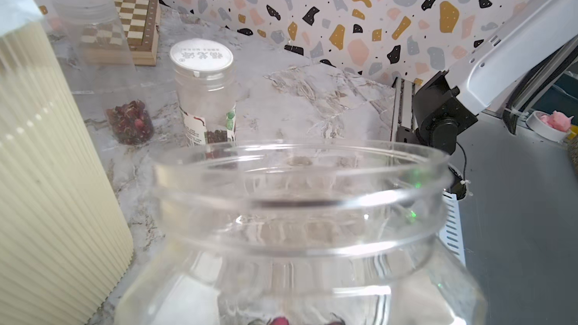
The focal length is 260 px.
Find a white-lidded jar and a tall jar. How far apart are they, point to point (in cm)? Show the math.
White-lidded jar: pixel (202, 58), depth ≈ 27.4 cm
Tall jar: pixel (84, 4), depth ≈ 26.7 cm
Difference in the image plane ≈ 12.8 cm
Depth difference = 27.4 − 26.7 = 0.7 cm
Straight-line distance = √(difference in the image plane² + depth difference²) = √(12.8² + 0.7²) = 12.8 cm
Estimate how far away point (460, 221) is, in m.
0.437
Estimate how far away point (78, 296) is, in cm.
22.2
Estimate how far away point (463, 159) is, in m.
0.544
